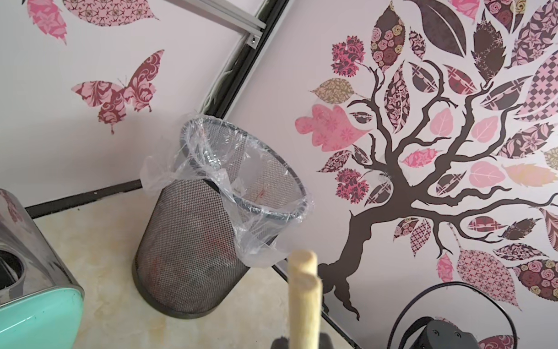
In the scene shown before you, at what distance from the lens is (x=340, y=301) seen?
0.83 meters

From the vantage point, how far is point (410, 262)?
0.74m

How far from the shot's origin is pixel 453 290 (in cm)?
71.4

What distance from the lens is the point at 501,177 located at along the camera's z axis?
63.9cm

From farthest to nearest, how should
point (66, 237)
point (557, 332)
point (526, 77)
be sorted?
point (557, 332) → point (526, 77) → point (66, 237)

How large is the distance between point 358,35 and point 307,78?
14.9cm

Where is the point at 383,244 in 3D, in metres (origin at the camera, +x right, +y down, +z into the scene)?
(0.268, 0.166, 0.762)

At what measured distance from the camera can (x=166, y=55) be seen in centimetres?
63.0

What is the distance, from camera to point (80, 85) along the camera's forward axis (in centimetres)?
52.6

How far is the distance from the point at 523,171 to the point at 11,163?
3.110 ft

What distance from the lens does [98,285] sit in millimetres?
510

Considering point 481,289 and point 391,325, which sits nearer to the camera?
point 481,289

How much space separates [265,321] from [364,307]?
1.014ft

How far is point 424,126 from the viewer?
0.68 m

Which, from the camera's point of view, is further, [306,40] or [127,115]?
[306,40]

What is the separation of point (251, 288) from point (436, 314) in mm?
463

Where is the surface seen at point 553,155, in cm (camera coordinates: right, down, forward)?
(56.2, -3.6, 59.8)

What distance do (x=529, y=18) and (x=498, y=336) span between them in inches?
25.87

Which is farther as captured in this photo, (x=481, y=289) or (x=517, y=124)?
(x=481, y=289)

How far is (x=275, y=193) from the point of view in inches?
23.69

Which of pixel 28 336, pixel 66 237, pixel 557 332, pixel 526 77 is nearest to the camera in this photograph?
pixel 28 336

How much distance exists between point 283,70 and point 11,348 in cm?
69.9

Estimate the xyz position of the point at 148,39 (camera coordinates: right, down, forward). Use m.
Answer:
(-0.232, -0.228, 0.574)
